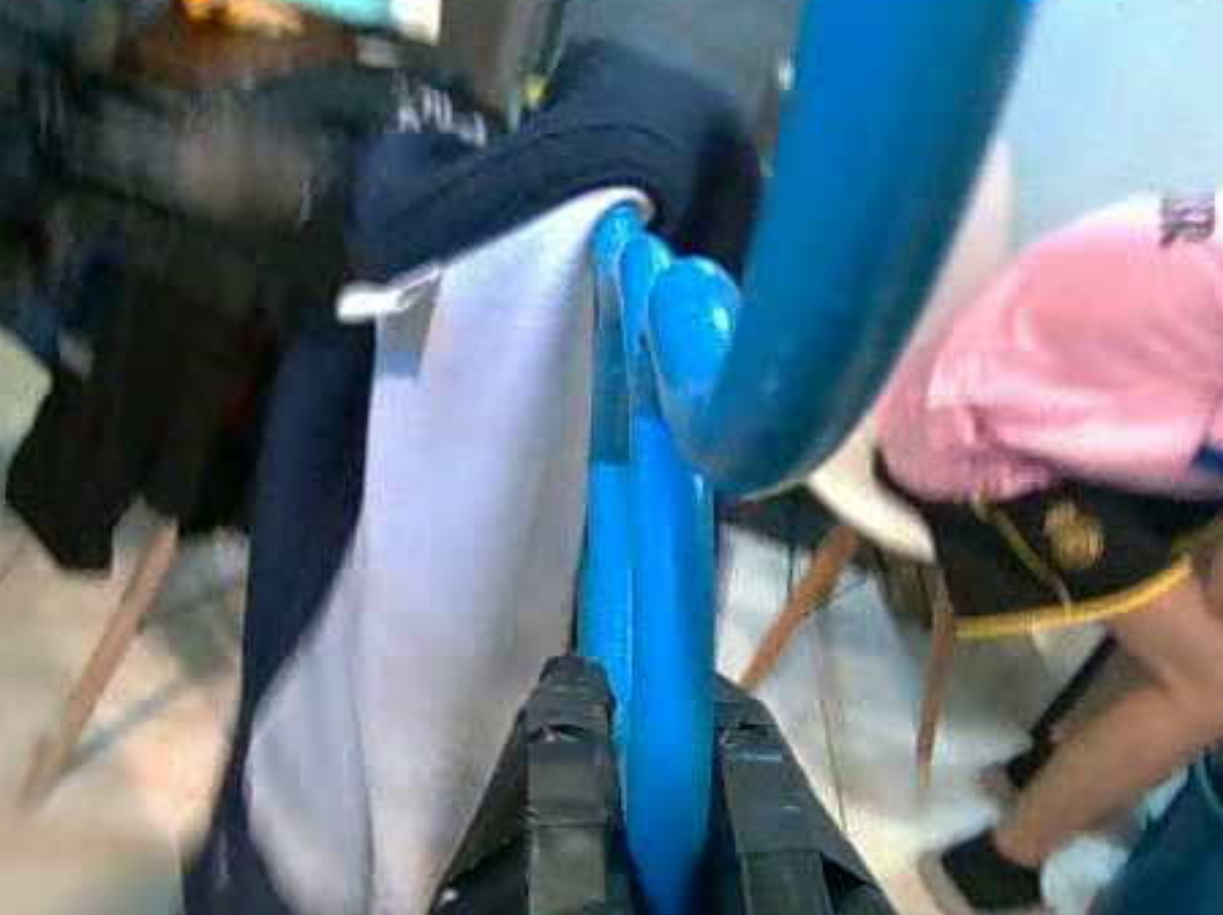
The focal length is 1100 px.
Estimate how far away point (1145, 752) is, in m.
1.033
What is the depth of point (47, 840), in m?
1.009
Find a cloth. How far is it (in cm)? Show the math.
Location: (1186, 344)
Edges: (1134, 200), (1134, 488)
Apparent size = 488 - 200 = 288 px
True size ≈ 27.4 cm
Depth = focal length · true size / apparent size = 1100 · 27.4 / 288 = 104.7 cm
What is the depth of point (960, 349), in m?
1.111
